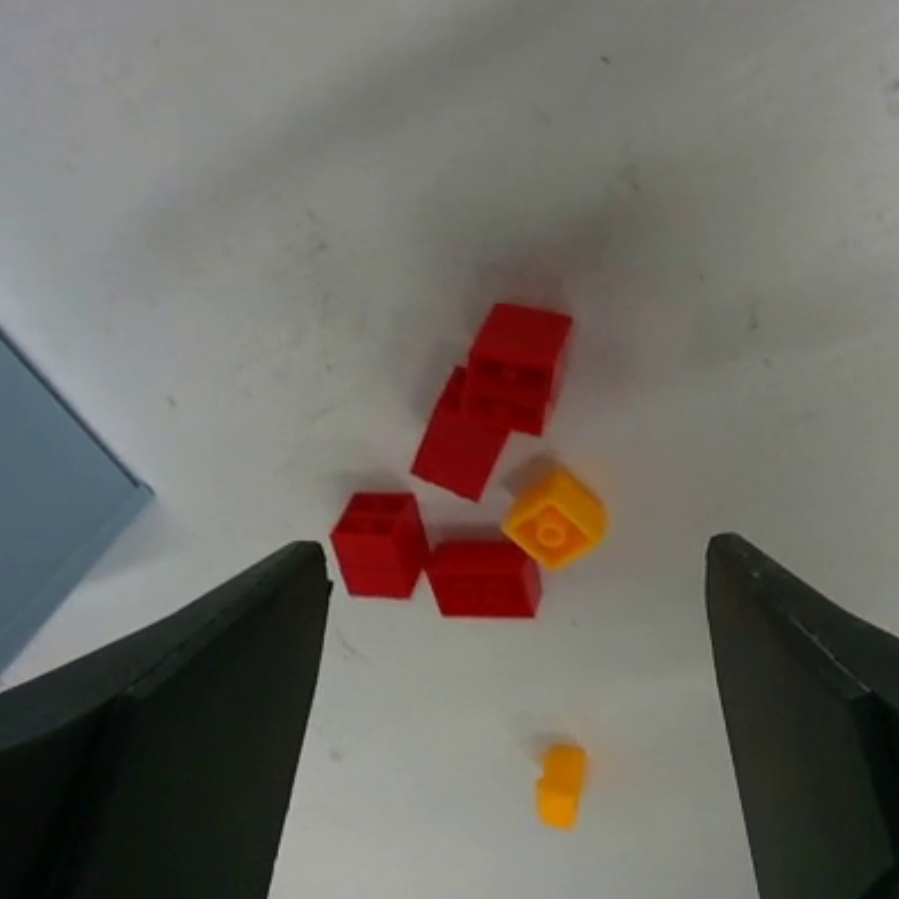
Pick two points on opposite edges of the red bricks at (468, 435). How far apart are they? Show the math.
Physical size ≈ 1.6 cm
Opposite edges: (429, 419), (500, 449)
Size in pixels = √((500 - 429)² + (449 - 419)²) = 77 px
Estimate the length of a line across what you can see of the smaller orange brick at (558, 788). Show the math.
Physical size ≈ 2.3 cm
Opposite edges: (553, 827), (566, 742)
Size in pixels = √((566 - 553)² + (827 - 742)²) = 86 px
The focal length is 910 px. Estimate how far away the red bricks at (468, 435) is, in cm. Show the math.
Distance from the camera = focal length × physical size / size in pixels = 910 × 1.6 / 77 = 18.9 cm
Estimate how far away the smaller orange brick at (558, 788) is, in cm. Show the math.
Distance from the camera = focal length × physical size / size in pixels = 910 × 2.3 / 86 = 24.3 cm
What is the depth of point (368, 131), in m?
0.16
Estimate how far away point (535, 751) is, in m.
0.26
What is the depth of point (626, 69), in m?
0.15
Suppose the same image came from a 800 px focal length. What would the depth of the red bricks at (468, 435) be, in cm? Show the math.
Distance from the camera = focal length × physical size / size in pixels = 800 × 1.6 / 77 = 16.6 cm
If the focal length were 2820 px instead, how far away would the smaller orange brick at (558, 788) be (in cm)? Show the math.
Distance from the camera = focal length × physical size / size in pixels = 2820 × 2.3 / 86 = 75.4 cm
